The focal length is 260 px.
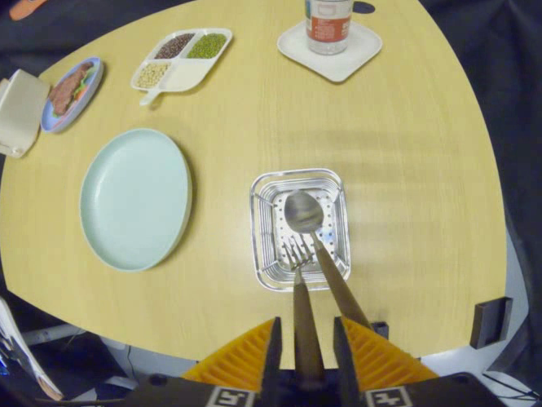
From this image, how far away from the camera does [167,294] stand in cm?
31.7

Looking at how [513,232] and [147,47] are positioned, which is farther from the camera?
[513,232]

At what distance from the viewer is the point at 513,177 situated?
2.054ft

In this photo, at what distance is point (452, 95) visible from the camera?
0.292 metres

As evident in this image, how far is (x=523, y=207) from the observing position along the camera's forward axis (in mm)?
600

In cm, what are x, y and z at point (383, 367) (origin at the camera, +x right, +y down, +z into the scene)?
(3.9, 7.2, 7.4)

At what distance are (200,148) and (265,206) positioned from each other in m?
0.131

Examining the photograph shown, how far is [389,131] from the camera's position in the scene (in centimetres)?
30.2

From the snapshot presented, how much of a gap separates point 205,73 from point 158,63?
0.122 metres

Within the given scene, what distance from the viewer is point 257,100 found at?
0.339 meters

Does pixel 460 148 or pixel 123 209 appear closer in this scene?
pixel 460 148

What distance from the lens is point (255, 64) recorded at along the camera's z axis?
350 millimetres

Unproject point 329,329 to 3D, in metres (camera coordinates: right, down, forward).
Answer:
(0.064, 0.173, 0.275)

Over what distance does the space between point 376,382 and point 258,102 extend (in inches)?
14.26

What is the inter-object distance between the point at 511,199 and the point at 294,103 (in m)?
0.922

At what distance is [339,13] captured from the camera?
236 millimetres

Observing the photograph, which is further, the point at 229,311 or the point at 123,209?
the point at 123,209
